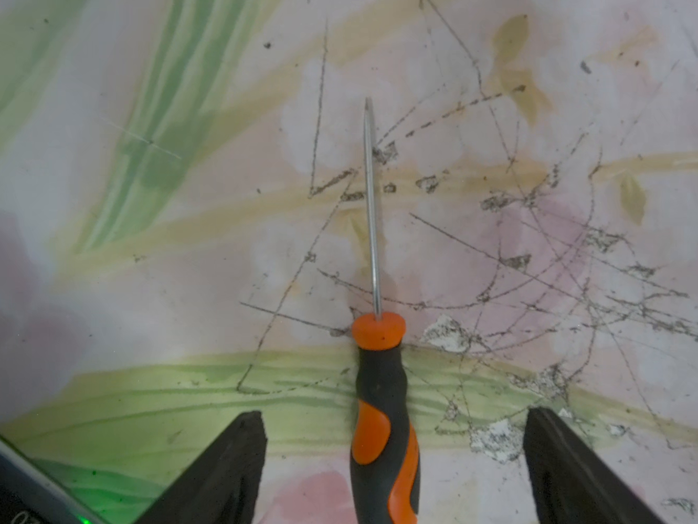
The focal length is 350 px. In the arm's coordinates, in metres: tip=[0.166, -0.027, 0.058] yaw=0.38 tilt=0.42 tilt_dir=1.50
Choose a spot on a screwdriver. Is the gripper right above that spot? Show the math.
Screwdriver: pixel (384, 447)
Going straight down, the gripper lands at: (379, 378)
Gap right in the picture ~ 0.001 m
Gap up in the picture ~ -0.022 m
Picture right, in the arm's axes = (cos(yaw), sin(yaw)) = (cos(0.38), sin(0.38)) = (0.929, 0.371)
Picture up, in the arm's axes = (-sin(yaw), cos(yaw)) = (-0.371, 0.929)
Move = gap right * picture right + gap up * picture up = 0.001 * (0.929, 0.371) + (-0.022) * (-0.371, 0.929) = (0.009, -0.020) m
Target = tip + move = (0.166, -0.027) + (0.009, -0.020) = (0.175, -0.047) m
Length of the move = sqrt(0.009**2 + (-0.020)**2) = 0.022 m
Lined up (within 0.02 m)? 0.022 >= 0.02, so no
